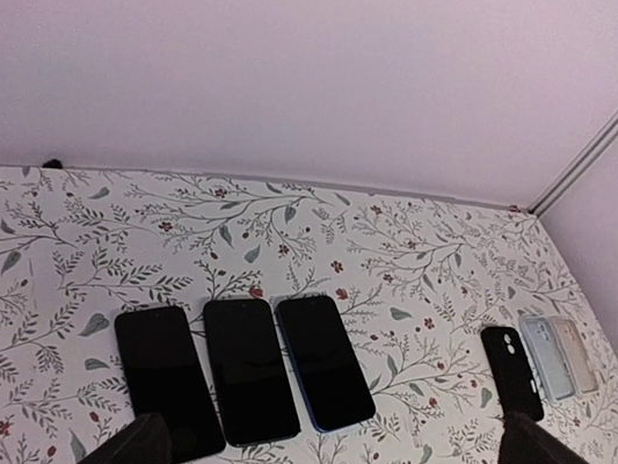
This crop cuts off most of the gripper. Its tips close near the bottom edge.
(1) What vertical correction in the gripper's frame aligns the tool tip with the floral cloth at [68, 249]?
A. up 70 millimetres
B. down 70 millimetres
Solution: B. down 70 millimetres
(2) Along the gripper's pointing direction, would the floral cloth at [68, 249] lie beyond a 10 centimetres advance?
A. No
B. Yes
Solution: B. Yes
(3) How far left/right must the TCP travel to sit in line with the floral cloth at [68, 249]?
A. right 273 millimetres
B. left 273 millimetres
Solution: B. left 273 millimetres
